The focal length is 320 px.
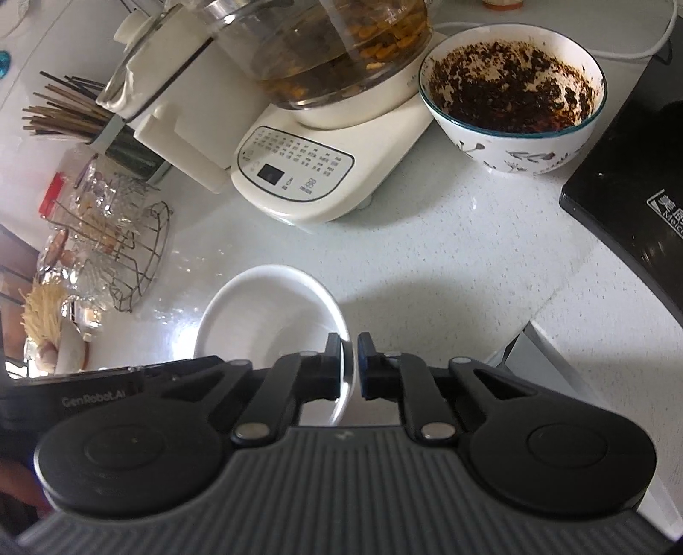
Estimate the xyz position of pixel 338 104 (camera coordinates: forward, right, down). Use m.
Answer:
(0.204, -0.006, -0.114)

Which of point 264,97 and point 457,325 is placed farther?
point 264,97

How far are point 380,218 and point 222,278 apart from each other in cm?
15.7

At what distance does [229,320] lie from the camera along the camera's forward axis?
20.0cm

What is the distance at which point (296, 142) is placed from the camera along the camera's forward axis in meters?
0.245

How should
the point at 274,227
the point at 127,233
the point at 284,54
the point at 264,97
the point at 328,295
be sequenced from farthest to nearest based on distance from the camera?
the point at 127,233, the point at 264,97, the point at 274,227, the point at 284,54, the point at 328,295

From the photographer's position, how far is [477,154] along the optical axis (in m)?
0.164

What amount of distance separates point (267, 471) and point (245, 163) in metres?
0.271

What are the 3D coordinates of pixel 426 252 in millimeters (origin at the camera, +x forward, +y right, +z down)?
(201, 51, -8)

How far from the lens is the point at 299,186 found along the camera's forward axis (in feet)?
0.732

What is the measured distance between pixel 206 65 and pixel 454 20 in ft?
0.932

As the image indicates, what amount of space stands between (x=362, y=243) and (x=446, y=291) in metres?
0.071

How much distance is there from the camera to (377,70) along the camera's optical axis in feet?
0.594

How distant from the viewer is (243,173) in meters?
0.265

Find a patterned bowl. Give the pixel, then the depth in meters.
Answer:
[512, 98], 0.191 meters

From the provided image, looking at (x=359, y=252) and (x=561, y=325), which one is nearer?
(x=561, y=325)

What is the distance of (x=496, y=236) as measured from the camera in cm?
18.3

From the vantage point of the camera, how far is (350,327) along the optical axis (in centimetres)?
20.6
